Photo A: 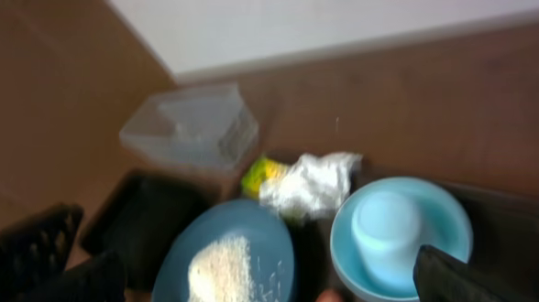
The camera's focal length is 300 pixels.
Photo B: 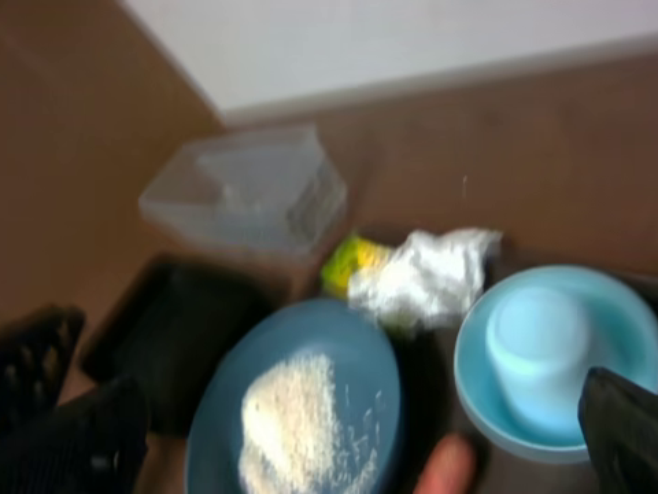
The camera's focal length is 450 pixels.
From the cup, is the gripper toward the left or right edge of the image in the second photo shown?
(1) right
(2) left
2
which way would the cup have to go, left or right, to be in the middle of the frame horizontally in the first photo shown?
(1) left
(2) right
1
